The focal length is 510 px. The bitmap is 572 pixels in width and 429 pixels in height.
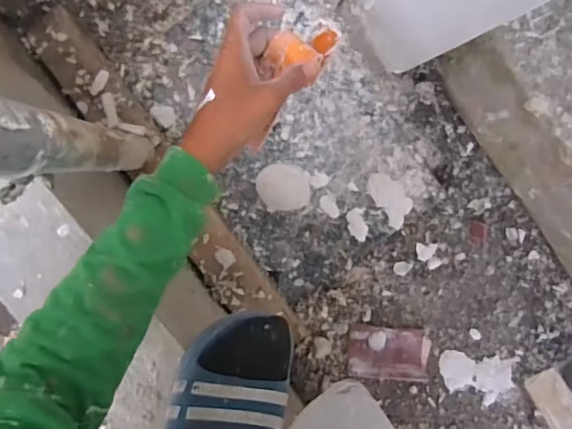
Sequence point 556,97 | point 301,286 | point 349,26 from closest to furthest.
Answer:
point 556,97, point 349,26, point 301,286

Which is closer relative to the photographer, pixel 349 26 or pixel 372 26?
pixel 372 26

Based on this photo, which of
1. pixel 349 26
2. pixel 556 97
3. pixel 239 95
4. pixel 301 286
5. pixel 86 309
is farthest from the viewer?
pixel 301 286

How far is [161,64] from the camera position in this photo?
724 mm

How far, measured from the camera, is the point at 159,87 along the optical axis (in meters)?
0.729

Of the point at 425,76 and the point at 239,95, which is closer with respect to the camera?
the point at 239,95

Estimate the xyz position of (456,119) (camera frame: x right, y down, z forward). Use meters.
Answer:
(0.249, -0.139, 0.738)

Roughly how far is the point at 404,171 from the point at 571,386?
1.278 feet

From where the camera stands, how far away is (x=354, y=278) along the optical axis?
777mm

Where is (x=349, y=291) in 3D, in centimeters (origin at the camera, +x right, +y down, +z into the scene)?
(9.8, 11.9, 78.9)

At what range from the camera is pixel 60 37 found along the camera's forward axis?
69.5cm

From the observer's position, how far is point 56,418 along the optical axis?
1.015 feet

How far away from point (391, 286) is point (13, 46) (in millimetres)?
638

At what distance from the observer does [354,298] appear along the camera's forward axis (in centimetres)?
79.0

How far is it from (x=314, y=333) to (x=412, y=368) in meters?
0.158

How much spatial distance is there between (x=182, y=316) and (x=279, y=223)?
23.2 cm

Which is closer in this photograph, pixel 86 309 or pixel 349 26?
pixel 86 309

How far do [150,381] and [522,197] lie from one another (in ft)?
1.832

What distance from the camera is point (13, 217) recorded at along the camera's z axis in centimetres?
48.8

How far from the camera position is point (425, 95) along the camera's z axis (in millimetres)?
719

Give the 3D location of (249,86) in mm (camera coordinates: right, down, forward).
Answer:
(-30, -106, 417)

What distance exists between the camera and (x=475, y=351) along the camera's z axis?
0.805m

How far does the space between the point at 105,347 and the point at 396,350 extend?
53.9cm
